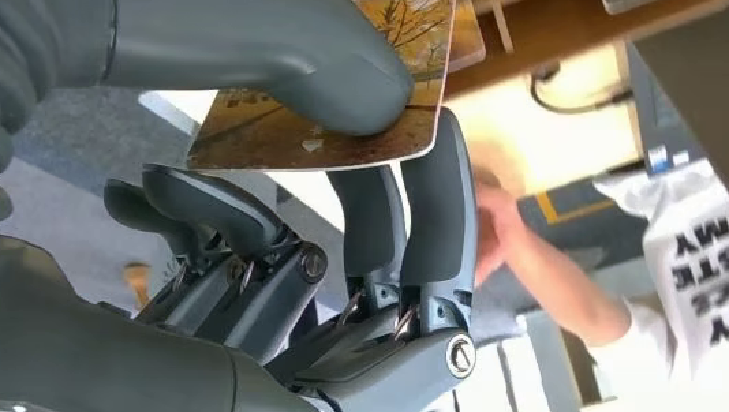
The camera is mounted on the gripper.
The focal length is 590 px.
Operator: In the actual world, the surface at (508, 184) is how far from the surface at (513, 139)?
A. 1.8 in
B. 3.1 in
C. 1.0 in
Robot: B
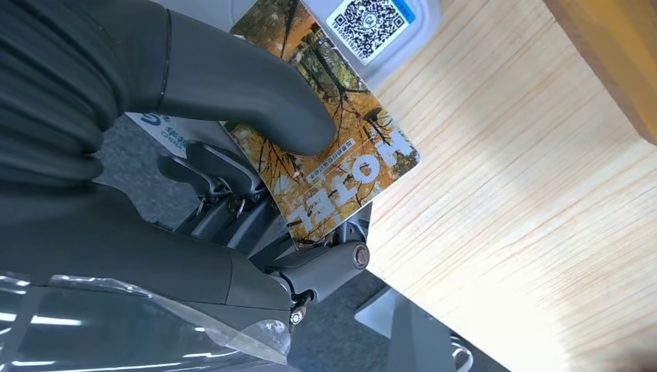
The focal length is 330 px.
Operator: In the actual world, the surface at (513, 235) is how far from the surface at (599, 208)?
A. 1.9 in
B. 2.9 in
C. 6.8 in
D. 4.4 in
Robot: A
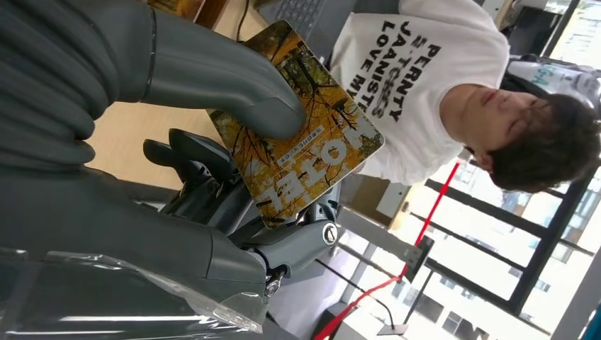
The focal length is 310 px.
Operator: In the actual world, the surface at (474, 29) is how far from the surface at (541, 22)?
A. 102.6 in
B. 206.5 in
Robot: A
